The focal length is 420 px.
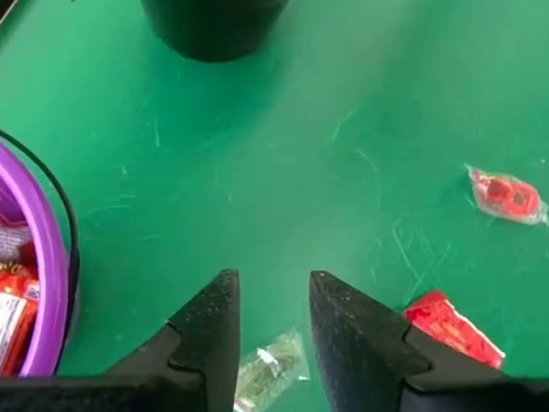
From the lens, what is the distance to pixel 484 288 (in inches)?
12.79

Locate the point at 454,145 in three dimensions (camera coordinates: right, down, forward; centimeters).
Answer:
(14.1, -4.7, 34.7)

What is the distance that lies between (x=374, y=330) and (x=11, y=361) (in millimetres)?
220

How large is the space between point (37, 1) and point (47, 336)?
0.288 metres

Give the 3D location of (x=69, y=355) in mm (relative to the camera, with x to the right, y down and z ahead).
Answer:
(-137, 100, 269)

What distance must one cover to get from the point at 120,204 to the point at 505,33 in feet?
1.143

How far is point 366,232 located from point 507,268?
11.1cm

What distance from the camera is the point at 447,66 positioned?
0.363 metres

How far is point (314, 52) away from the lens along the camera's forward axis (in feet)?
1.138

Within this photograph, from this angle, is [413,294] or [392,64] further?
[392,64]

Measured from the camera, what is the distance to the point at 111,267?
0.286 metres

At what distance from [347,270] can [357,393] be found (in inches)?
9.38

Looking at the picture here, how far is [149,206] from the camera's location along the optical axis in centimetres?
29.9

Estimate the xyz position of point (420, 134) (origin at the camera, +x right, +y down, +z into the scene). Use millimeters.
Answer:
(114, -56, 345)

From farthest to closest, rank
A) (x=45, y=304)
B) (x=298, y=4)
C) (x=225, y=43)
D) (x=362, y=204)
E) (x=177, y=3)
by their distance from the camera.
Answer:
(x=298, y=4)
(x=362, y=204)
(x=225, y=43)
(x=177, y=3)
(x=45, y=304)

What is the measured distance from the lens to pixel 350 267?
312 mm

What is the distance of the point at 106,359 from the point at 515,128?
35.8 centimetres

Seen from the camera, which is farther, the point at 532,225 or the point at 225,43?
the point at 532,225

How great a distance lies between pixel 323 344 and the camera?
0.311 ft

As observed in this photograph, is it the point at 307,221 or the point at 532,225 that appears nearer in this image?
the point at 307,221

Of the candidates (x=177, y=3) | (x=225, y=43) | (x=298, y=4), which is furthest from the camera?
(x=298, y=4)

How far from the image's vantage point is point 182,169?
30.9 centimetres

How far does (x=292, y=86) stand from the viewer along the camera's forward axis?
33.7 cm
